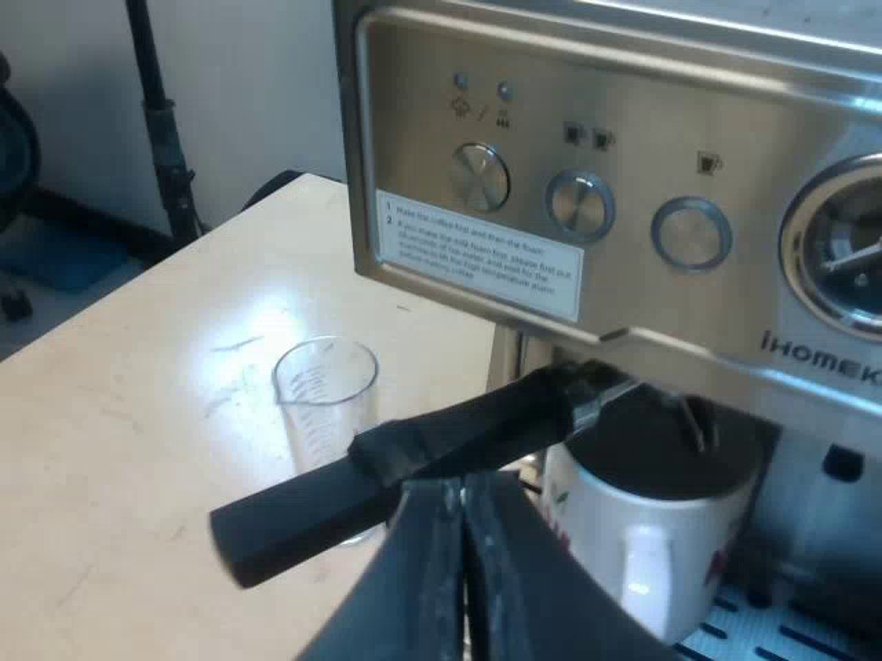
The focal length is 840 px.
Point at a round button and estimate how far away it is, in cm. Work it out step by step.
Position in the image: (478, 172)
Edge pixels: (480, 145), (480, 210)
Span in pixels = 210 − 145 = 65 px
Physical span ≈ 1.9 cm
Distance from the camera = focal length × physical span / span in pixels = 840 × 1.9 / 65 = 24.6 cm
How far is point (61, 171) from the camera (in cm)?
187.8
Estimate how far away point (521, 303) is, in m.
0.250
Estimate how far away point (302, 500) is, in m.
0.245
